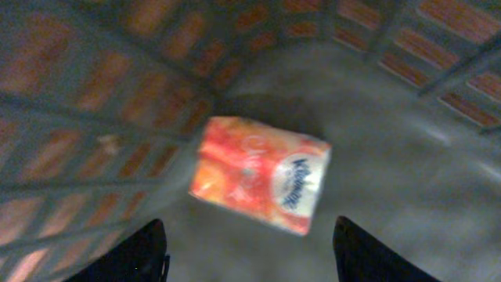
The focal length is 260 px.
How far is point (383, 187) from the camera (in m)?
0.150
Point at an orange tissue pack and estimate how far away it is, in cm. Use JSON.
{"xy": [263, 163], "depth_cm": 14.7}
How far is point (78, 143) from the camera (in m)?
0.111
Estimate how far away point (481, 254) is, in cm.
13.4
